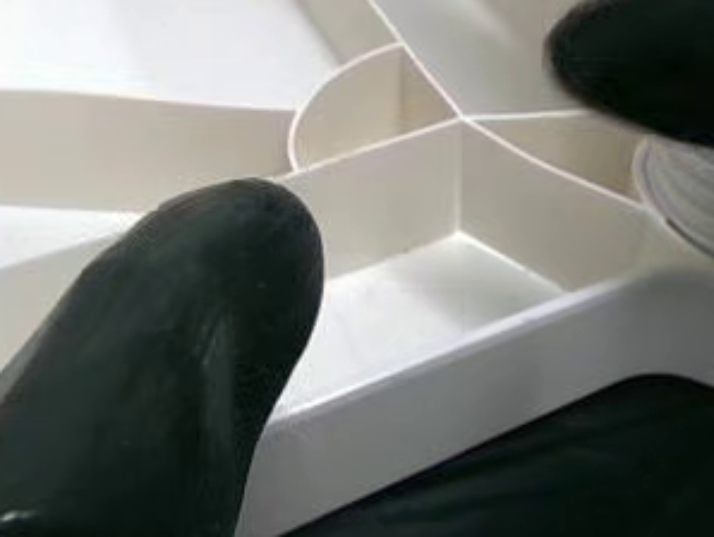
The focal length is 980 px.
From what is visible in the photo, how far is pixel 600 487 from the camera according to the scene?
174mm

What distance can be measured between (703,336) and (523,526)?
47 mm

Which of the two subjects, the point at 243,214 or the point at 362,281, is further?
the point at 362,281

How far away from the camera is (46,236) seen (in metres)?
0.208

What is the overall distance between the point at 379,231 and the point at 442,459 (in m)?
0.046

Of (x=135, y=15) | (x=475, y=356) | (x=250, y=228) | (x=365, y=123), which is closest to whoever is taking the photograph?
(x=250, y=228)

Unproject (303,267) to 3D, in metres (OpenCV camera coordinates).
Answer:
(-0.005, 0.000, 0.096)

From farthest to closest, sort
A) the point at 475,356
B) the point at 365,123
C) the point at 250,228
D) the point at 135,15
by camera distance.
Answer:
the point at 135,15, the point at 365,123, the point at 475,356, the point at 250,228

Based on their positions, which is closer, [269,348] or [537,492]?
[269,348]

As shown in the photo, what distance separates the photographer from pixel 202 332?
0.243 feet

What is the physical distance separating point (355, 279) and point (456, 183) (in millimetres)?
28

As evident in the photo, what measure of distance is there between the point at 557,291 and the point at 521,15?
0.289 feet

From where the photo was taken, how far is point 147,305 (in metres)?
0.073

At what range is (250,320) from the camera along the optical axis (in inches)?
3.26

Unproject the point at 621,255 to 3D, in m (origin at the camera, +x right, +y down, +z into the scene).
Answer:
(0.049, -0.002, 0.175)

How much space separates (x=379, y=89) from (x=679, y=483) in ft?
0.327

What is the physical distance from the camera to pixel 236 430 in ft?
0.266

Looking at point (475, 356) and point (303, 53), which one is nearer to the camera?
point (475, 356)

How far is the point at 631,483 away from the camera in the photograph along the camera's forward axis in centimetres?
17.5

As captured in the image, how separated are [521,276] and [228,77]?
0.345 ft

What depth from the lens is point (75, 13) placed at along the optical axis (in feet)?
0.915

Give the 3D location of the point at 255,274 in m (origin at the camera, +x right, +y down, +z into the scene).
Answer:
(-0.009, 0.000, 0.085)

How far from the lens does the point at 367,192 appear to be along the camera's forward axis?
7.34 inches
